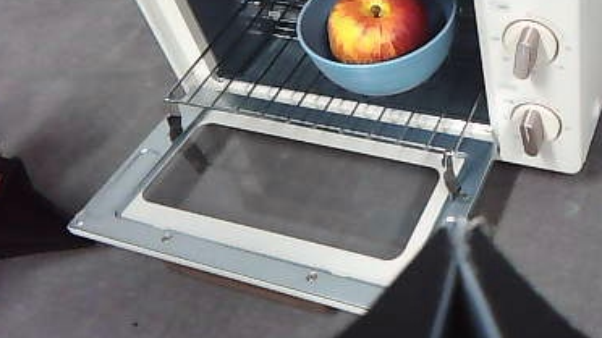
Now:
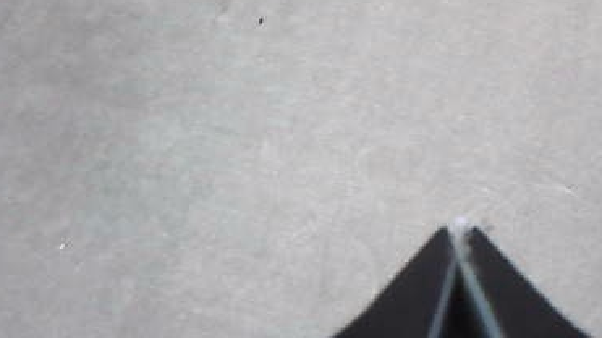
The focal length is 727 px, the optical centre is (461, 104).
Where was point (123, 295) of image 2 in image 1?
out of view
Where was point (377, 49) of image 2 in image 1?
hidden
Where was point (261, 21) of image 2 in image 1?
hidden
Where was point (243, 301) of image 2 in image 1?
out of view
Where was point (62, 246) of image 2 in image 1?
out of view
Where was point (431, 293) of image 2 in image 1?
on the gripper
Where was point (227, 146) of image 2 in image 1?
out of view
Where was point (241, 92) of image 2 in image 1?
out of view
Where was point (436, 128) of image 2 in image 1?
out of view
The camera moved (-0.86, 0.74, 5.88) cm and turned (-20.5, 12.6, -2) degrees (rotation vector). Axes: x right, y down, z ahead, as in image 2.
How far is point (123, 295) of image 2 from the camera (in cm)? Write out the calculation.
In image 1: out of view, so can't triangulate
Depth by eye ~ 37.9 cm
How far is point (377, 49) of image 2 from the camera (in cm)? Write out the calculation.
In image 1: hidden, so can't triangulate
Depth by eye ~ 45.4 cm
